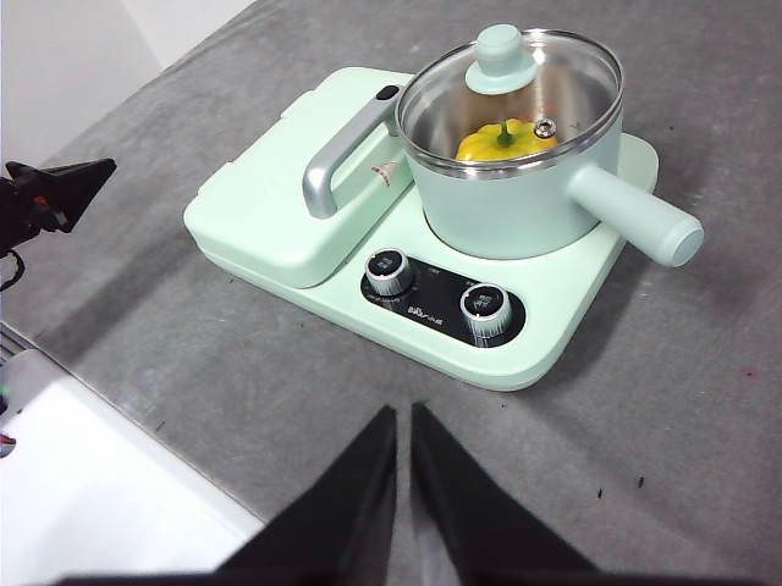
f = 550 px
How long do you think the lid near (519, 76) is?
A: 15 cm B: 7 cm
A

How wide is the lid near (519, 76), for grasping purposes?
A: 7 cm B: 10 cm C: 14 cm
B

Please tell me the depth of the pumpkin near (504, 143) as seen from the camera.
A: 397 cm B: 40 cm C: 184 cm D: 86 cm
B

